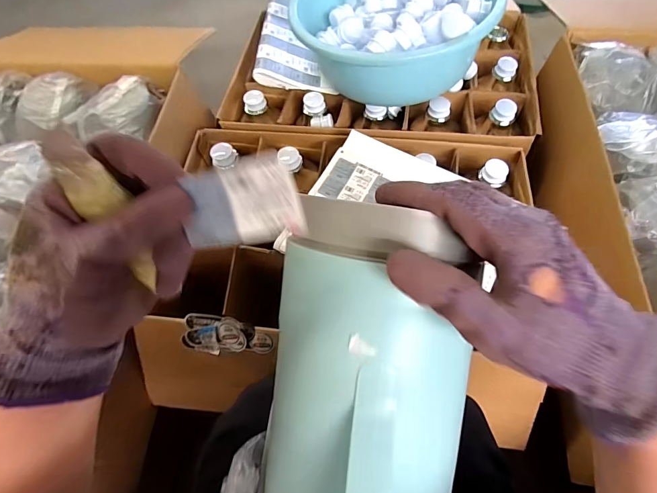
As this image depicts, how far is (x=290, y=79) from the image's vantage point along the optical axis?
702 millimetres

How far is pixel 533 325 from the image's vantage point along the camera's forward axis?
16.5cm

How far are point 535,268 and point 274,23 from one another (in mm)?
788

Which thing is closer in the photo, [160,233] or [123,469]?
[160,233]

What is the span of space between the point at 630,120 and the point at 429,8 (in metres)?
0.389

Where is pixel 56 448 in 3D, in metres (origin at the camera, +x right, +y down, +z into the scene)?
(-0.160, 0.119, 0.250)

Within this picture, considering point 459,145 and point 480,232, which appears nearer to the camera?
point 480,232

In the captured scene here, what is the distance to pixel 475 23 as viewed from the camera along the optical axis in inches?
21.62

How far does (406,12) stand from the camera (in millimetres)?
634

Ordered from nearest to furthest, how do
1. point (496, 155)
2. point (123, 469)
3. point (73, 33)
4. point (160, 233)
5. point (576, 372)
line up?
point (576, 372) → point (160, 233) → point (123, 469) → point (496, 155) → point (73, 33)

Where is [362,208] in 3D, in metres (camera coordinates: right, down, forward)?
(0.021, -0.023, 0.220)

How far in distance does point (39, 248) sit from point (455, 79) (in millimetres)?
644

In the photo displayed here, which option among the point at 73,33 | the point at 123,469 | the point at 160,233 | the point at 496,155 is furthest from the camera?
the point at 73,33

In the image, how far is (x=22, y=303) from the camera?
198mm

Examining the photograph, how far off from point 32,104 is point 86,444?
0.699 metres

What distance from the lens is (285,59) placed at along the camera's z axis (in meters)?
0.723

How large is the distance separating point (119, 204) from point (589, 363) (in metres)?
0.238

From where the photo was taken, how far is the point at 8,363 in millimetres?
213

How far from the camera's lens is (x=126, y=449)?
0.585 metres

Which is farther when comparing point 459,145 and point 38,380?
point 459,145

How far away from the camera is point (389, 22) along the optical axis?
0.648m

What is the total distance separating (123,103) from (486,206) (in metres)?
0.701

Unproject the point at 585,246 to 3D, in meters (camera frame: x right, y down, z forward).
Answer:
(0.396, -0.001, 0.551)
